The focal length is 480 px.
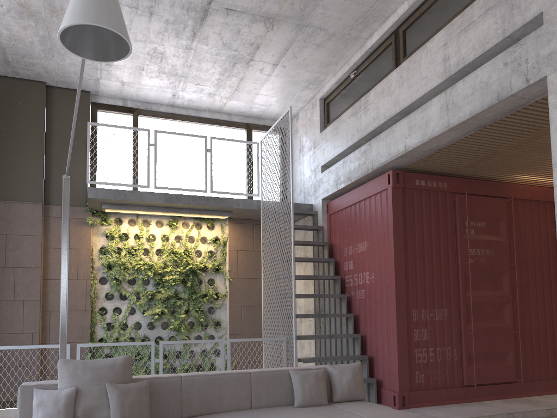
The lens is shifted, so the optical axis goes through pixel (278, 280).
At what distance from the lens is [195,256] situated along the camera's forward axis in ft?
28.0

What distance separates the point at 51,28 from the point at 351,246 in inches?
199

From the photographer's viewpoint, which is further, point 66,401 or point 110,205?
point 110,205

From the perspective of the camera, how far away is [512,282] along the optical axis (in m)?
6.89

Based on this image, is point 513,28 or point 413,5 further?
point 413,5

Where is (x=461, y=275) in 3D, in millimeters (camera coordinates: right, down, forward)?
(2502, -72, 6520)

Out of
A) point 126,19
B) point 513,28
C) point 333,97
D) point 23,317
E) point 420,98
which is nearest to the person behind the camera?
point 513,28

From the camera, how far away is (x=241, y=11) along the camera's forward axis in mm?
6001

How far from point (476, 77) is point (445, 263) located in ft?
8.28

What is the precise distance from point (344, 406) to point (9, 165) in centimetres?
639

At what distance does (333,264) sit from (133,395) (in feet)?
14.7

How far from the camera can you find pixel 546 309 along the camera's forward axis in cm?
709

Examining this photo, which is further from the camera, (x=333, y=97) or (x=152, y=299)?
(x=152, y=299)

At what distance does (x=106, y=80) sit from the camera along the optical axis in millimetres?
7673

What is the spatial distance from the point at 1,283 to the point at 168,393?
15.2ft

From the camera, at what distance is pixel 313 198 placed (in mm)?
8308

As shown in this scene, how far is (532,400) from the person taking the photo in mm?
6516

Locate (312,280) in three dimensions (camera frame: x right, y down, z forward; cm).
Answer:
(59, -1, 831)

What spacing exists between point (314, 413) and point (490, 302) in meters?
3.88

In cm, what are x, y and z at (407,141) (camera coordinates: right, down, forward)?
(156, -168, 577)

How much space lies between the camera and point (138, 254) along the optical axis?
8169mm

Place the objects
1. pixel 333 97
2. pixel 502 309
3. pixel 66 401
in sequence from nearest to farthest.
pixel 66 401 < pixel 502 309 < pixel 333 97

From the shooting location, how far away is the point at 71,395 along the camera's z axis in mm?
3577
